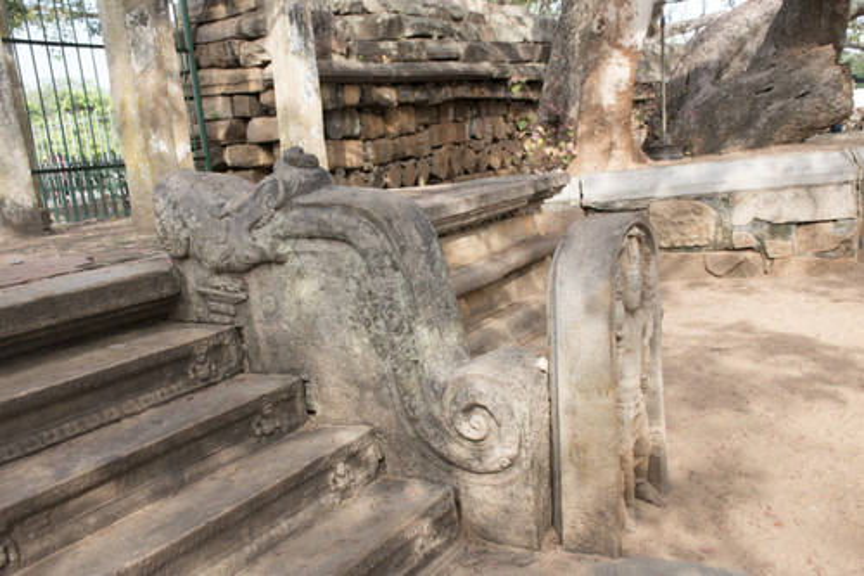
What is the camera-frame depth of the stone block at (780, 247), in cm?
491.4
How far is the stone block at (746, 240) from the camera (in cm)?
499.6
